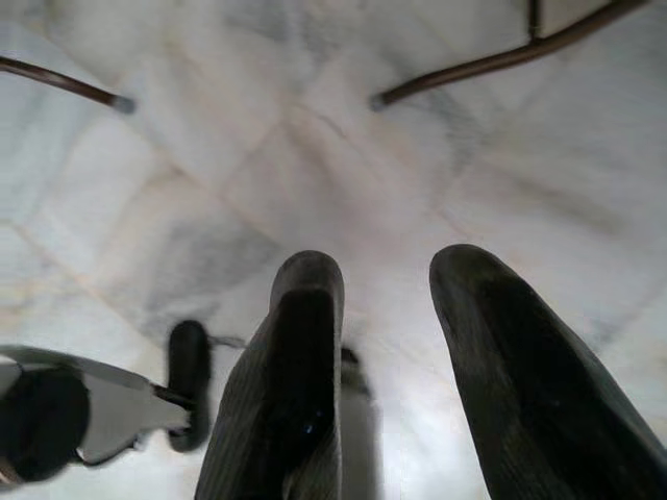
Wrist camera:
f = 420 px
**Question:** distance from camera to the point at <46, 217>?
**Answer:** 69.9cm

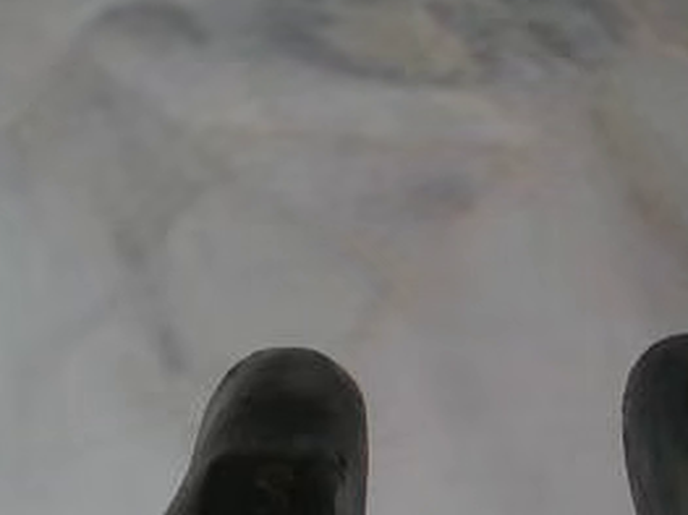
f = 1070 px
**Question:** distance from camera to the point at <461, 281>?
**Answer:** 69.4cm

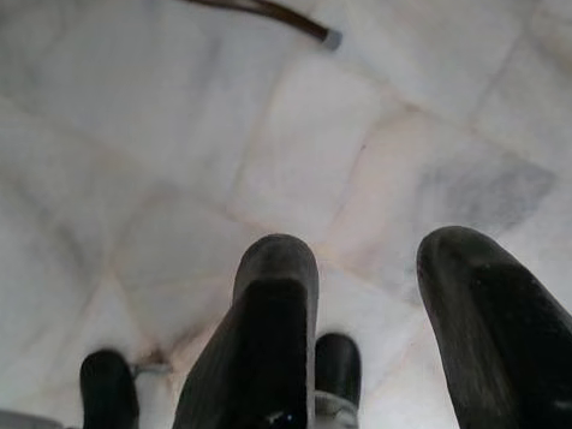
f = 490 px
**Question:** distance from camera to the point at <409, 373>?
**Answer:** 61.0cm

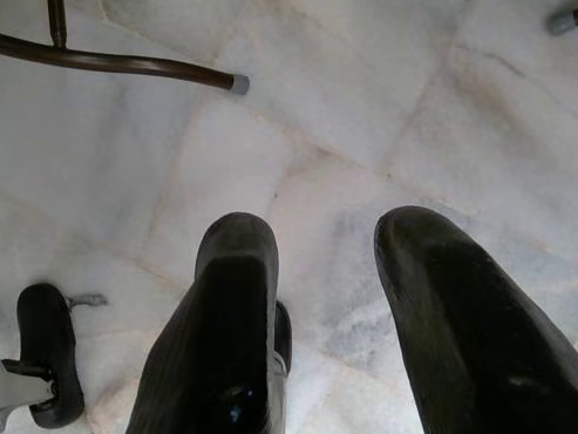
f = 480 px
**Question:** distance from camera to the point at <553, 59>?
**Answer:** 64.3cm

